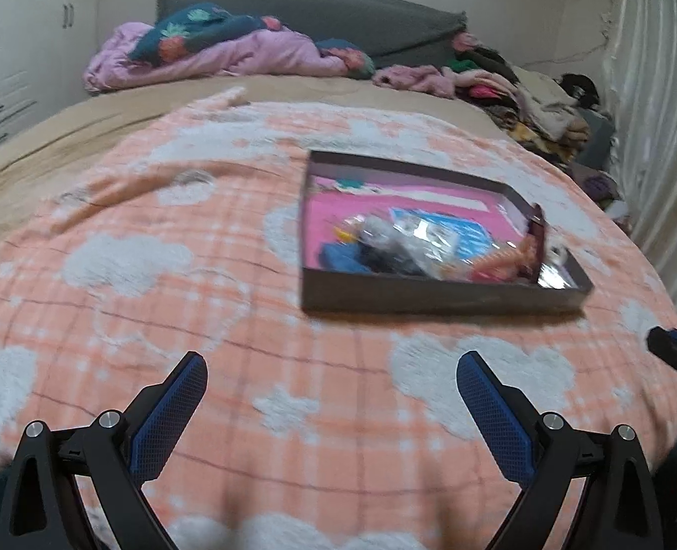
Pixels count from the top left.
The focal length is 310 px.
From where this photo was taken, how far away is the shallow dark box at (431, 299)? 8.9 inches
Depth to the spot at (422, 137), please. 25.1 inches
How far is the orange cloud-patterned blanket at (241, 304) from me, looking through this camera? 8.6 inches
Which object lies further away from the lens, the grey headboard at (331, 14) or the spot at (203, 249)? the grey headboard at (331, 14)
Let me know the depth of the spot at (516, 116). 53.6 inches
Any idea how far the orange cloud-patterned blanket at (241, 304) is from the grey headboard at (331, 14)? 83.0 inches
Which one is farther, camera-wise: the spot at (221, 470) or the spot at (204, 100)? the spot at (204, 100)
